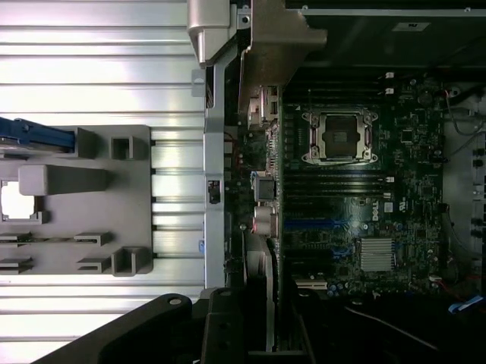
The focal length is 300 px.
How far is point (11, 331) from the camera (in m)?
0.424
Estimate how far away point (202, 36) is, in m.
0.253
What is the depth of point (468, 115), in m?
0.410
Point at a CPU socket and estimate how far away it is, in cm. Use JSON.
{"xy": [339, 138], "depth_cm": 39.5}
